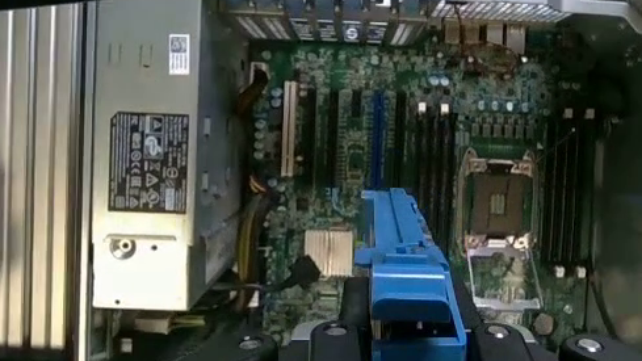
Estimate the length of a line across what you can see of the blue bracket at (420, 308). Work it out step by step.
Actual size ≈ 2.0 cm
Endpoints: (371, 317), (456, 303)
Size in the image = √((456 - 371)² + (317 - 303)²) = 86 px
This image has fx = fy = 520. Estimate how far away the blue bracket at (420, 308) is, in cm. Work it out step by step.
Distance = focal length × actual size / size in the image = 520 × 2.0 / 86 = 12.1 cm
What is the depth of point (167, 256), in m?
0.335
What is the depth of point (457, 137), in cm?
48.9
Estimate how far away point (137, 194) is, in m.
0.333
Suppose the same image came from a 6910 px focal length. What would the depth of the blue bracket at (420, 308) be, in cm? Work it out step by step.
Distance = focal length × actual size / size in the image = 6910 × 2.0 / 86 = 160.7 cm
